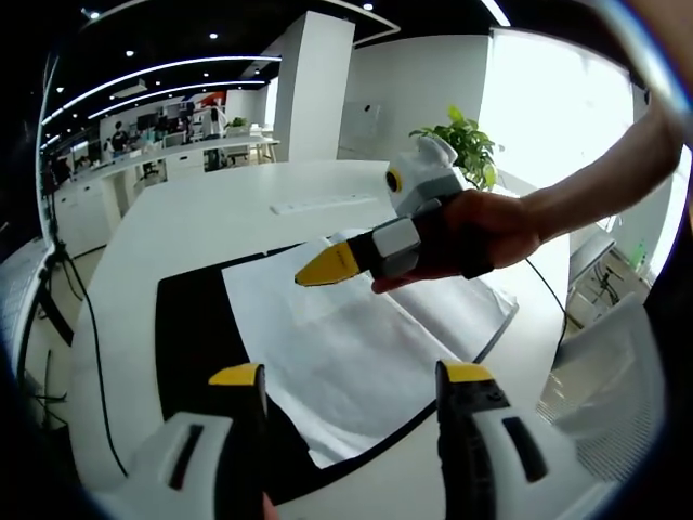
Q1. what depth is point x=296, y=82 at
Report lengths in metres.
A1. ~2.03 m.

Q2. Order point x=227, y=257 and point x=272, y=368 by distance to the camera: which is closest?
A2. Point x=272, y=368.

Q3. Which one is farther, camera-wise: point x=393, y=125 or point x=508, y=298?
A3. Point x=393, y=125.

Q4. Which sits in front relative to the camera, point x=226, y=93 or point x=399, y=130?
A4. Point x=399, y=130.

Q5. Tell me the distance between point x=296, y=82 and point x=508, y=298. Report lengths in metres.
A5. ~2.88 m.

